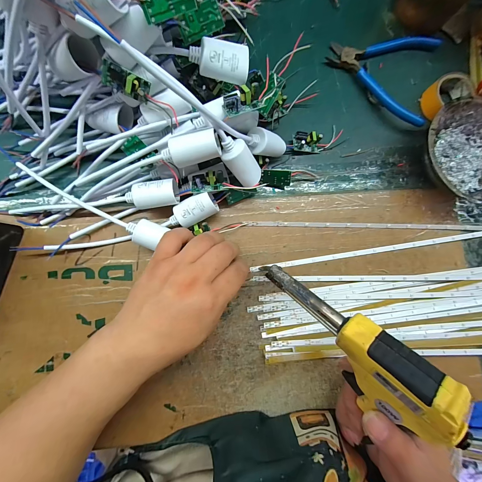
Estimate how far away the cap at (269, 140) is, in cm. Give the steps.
Edge pixels: (248, 144), (286, 144)
Real span ≈ 4.1 cm
Span in the image = 286 − 248 = 38 px
Focal length ≈ 240 px
Depth = focal length × real span ÷ span in the image = 240 × 4.1 ÷ 38 = 25.9 cm
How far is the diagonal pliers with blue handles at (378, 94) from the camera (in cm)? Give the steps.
Edge pixels: (330, 44), (441, 44)
Real span ≈ 14.1 cm
Span in the image = 441 − 330 = 111 px
Depth = focal length × real span ÷ span in the image = 240 × 14.1 ÷ 111 = 30.5 cm
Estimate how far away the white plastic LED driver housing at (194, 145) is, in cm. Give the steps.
Edge pixels: (168, 155), (219, 142)
Real span ≈ 4.6 cm
Span in the image = √((219 − 168)² + (155 − 142)²) = 53 px
Depth = focal length × real span ÷ span in the image = 240 × 4.6 ÷ 53 = 20.8 cm
